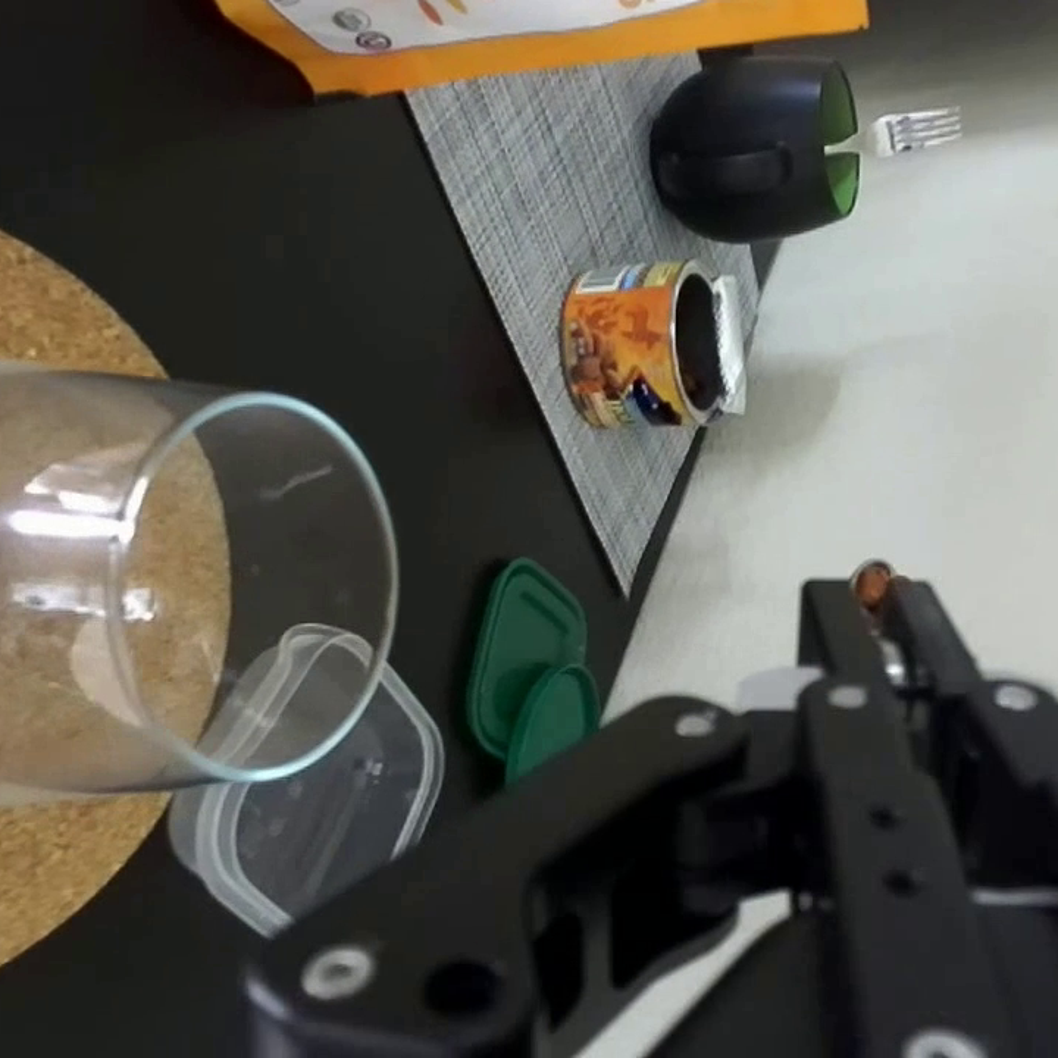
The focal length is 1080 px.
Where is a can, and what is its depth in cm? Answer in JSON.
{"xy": [642, 376], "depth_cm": 52.4}
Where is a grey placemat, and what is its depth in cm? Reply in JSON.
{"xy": [532, 134], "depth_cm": 51.1}
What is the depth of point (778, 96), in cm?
59.1
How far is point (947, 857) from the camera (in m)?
0.092
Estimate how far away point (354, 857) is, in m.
0.367
